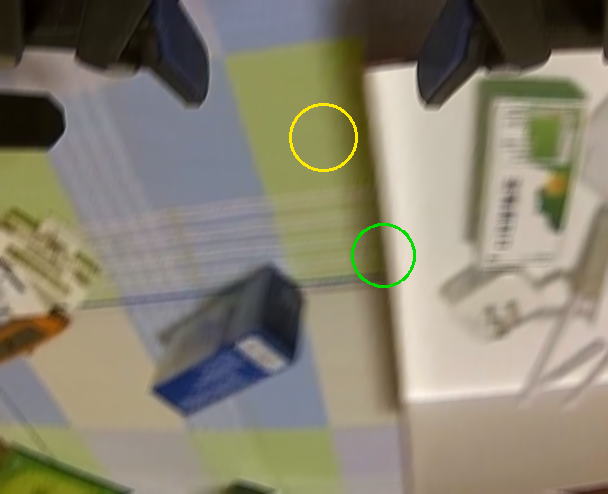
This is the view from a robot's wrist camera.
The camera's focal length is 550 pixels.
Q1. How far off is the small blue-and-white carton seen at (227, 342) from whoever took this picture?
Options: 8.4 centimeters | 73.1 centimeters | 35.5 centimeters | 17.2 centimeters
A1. 35.5 centimeters

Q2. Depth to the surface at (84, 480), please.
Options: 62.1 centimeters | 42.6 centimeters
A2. 62.1 centimeters

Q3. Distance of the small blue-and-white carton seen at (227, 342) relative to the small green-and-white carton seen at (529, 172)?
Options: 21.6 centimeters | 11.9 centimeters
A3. 21.6 centimeters

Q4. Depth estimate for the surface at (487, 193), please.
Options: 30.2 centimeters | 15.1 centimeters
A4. 30.2 centimeters

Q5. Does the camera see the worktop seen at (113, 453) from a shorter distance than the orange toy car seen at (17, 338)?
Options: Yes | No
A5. No

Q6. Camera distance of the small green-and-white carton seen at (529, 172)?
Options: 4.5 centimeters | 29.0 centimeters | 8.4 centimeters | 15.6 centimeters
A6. 29.0 centimeters

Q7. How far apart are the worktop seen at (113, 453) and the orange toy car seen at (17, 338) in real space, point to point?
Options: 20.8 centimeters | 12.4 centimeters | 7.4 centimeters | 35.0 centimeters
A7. 20.8 centimeters

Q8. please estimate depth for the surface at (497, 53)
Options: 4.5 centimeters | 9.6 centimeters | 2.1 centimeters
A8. 9.6 centimeters

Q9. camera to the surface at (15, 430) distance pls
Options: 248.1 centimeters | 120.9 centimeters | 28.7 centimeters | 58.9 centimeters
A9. 58.9 centimeters

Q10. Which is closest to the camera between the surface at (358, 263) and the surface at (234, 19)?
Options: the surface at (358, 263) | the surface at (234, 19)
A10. the surface at (234, 19)

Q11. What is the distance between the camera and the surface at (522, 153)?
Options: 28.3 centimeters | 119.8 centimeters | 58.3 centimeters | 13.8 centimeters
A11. 28.3 centimeters

